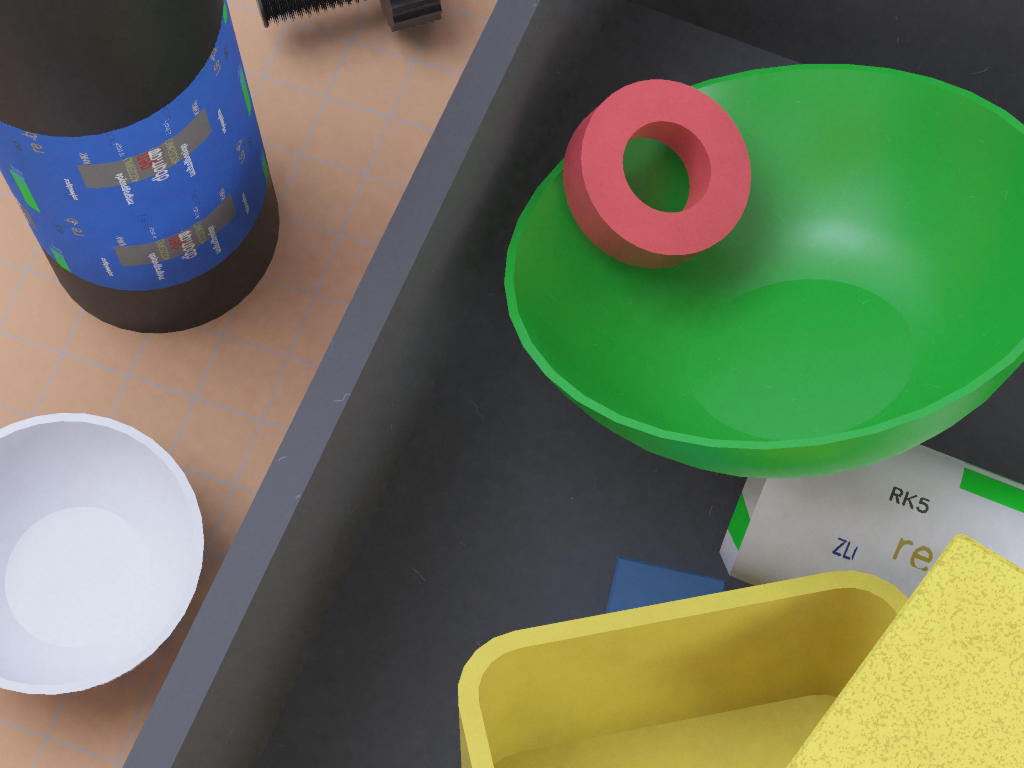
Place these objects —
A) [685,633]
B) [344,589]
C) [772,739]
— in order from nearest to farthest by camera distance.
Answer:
1. [685,633]
2. [772,739]
3. [344,589]

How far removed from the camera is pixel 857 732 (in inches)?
23.12

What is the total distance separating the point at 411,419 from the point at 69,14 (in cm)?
22.6

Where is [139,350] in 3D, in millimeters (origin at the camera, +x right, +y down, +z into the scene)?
(-138, -12, 746)

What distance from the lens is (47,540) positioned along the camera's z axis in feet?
2.349

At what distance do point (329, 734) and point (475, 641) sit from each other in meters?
0.059

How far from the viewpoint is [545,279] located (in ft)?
2.215

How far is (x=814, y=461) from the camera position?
23.24 inches

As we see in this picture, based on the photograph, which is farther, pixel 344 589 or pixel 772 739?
pixel 344 589

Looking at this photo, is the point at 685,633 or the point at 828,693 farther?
the point at 828,693

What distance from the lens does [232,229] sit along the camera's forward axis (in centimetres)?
70.3

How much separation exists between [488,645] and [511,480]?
0.123 metres

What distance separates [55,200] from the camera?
0.649 meters

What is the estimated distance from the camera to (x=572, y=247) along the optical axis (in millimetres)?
691

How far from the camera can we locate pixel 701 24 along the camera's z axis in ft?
2.587

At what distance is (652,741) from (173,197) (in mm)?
237

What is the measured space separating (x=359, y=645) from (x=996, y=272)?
25.1 cm

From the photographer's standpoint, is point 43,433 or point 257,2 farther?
point 257,2

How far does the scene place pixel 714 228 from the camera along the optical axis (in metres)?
0.682

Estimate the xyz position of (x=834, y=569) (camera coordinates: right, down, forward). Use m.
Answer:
(0.105, 0.060, 0.657)

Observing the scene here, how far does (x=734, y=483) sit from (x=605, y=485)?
46mm

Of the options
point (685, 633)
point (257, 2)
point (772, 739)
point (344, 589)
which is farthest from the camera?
point (257, 2)

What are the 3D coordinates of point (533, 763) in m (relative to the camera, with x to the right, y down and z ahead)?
(0.007, 0.124, 0.662)
